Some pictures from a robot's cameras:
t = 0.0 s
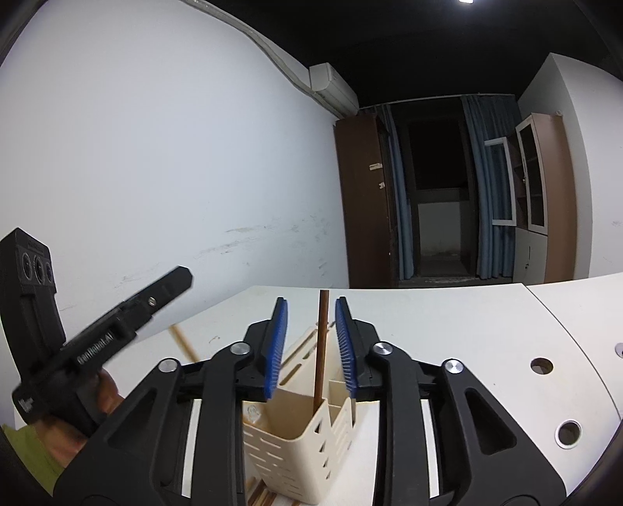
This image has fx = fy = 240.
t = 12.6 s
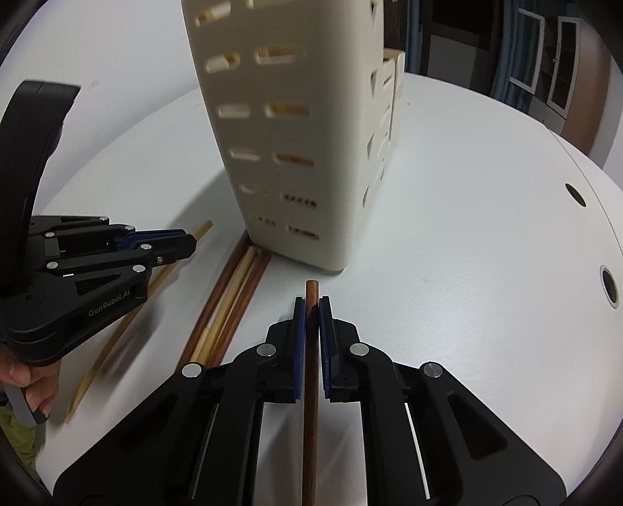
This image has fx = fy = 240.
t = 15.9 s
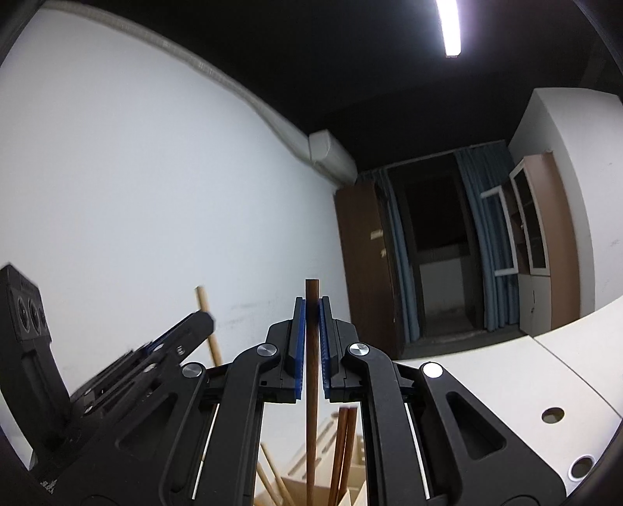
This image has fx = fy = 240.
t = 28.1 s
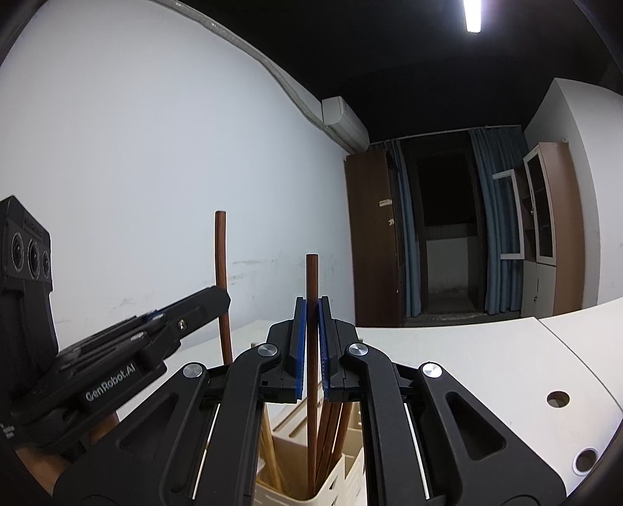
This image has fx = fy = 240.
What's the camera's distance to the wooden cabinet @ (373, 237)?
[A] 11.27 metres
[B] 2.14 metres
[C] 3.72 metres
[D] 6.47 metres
B

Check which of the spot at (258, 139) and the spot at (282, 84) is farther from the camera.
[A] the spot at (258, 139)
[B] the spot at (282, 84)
B

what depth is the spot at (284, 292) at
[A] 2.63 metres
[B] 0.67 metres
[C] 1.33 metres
C

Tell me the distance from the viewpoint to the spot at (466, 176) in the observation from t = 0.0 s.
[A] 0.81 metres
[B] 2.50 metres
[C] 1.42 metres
B

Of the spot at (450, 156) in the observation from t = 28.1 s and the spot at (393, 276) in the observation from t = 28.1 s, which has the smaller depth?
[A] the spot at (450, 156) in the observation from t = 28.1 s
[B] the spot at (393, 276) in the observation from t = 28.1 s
B

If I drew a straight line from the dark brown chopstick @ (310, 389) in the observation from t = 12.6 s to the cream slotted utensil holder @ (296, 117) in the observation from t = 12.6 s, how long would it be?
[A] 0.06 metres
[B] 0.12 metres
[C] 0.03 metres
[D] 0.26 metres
B

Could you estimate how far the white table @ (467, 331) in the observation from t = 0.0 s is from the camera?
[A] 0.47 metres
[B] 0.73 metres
A

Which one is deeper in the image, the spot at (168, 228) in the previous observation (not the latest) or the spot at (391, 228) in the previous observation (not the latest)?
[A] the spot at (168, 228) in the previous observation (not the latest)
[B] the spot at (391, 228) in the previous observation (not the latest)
B

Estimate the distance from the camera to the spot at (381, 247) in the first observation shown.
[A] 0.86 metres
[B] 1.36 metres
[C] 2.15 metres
C

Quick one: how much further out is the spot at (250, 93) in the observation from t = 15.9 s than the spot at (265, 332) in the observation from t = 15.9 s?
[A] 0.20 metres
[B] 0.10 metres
A

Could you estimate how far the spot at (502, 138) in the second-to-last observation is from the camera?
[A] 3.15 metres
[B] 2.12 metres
B

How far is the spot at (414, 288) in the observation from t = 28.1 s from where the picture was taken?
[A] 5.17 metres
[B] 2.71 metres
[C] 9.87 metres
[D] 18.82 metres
B

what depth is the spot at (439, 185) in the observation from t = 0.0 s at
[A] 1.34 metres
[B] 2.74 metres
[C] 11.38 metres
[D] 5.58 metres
B

